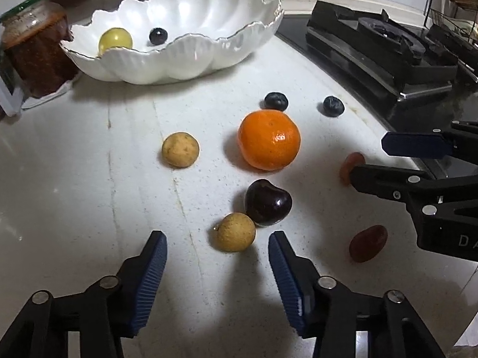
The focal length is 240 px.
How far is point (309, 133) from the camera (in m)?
0.201
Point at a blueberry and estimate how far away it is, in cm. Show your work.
Pixel: (276, 100)
Opposite edges: (264, 98), (288, 103)
Size in pixels = √((288 - 264)² + (103 - 98)²) = 25 px
Real size ≈ 2.3 cm
Distance from the camera = focal length · real size / size in pixels = 240 · 2.3 / 25 = 22.1 cm
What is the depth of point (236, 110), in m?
0.222
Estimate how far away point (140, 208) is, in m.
0.166
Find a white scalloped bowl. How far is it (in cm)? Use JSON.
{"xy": [214, 30], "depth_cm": 33.7}
